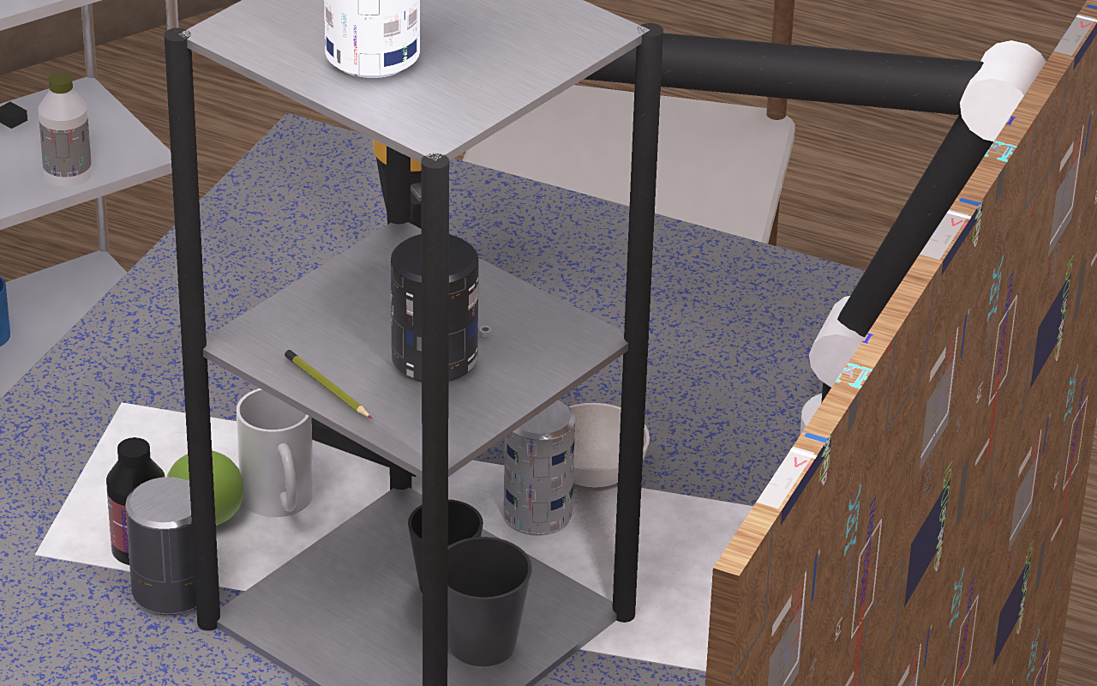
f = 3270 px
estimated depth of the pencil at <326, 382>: 2.77 meters.
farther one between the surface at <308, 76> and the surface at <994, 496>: The surface at <994, 496>.
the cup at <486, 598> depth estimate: 2.90 meters.
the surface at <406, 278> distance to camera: 2.73 meters.
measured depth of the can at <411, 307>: 2.74 meters.
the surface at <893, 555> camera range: 2.75 meters.
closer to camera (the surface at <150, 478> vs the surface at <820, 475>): The surface at <820, 475>.
